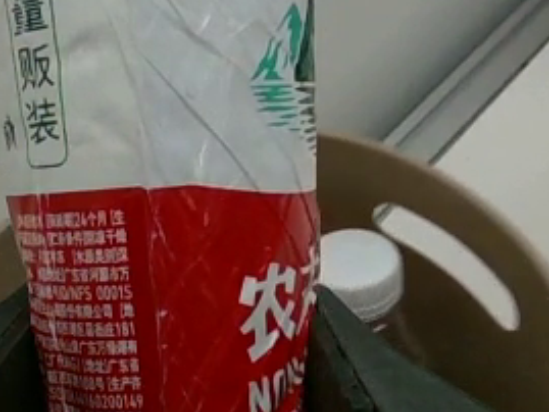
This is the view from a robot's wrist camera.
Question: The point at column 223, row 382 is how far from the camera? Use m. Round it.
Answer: I'd say 0.11 m.

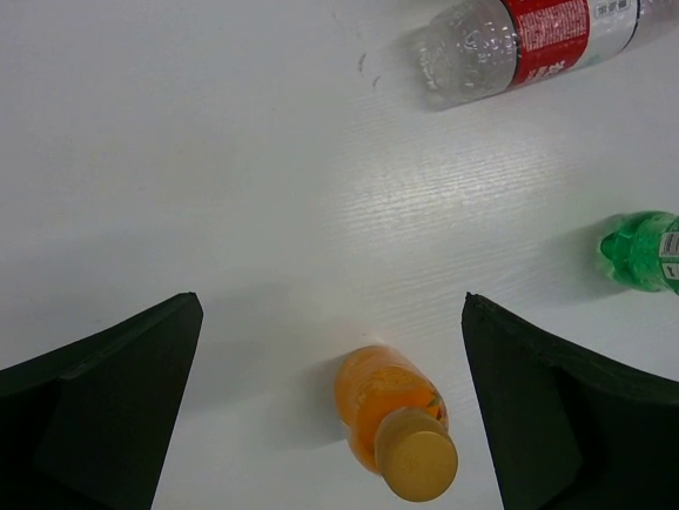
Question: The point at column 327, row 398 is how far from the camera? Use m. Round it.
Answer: I'd say 0.34 m.

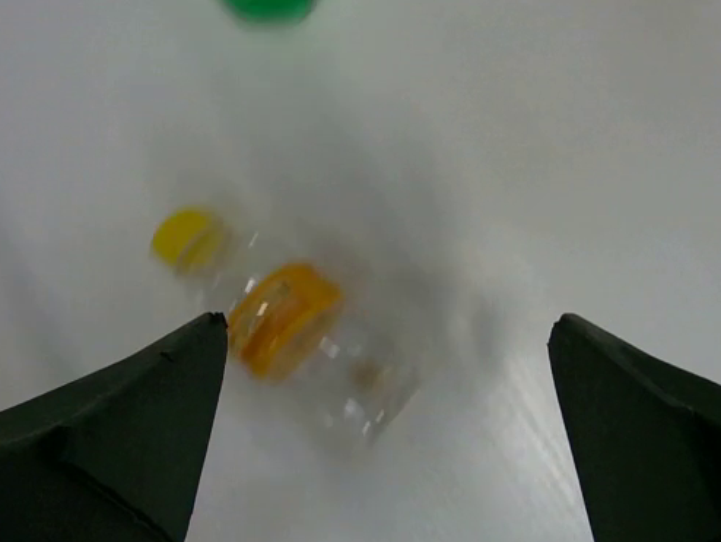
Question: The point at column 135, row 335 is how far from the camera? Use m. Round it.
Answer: I'd say 0.31 m.

